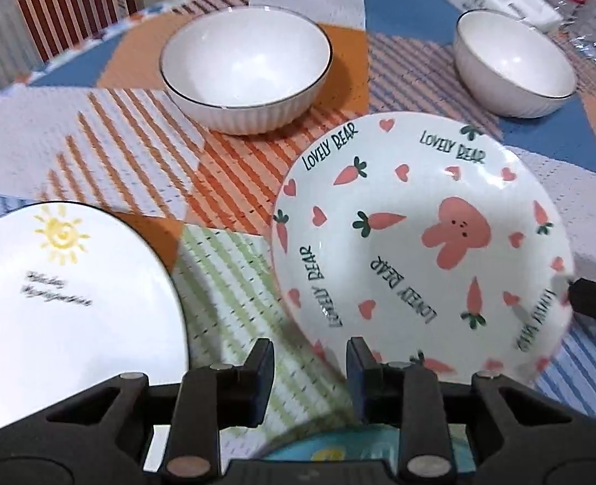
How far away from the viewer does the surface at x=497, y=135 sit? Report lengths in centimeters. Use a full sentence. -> From the viewpoint of this photo, the surface at x=497, y=135 is 31.4 cm away.
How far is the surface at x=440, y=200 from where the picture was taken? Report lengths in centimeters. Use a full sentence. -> The distance between the lens and the surface at x=440, y=200 is 27.2 cm.
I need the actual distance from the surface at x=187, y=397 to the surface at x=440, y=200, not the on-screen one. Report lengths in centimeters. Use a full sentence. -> A straight line from the surface at x=187, y=397 to the surface at x=440, y=200 would be 23.3 cm long.
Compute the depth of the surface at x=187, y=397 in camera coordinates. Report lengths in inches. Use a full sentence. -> From the viewpoint of this photo, the surface at x=187, y=397 is 3.3 in away.
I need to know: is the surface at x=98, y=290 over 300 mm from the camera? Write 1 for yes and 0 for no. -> 0
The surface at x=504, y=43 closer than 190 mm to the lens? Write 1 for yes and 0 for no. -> 0
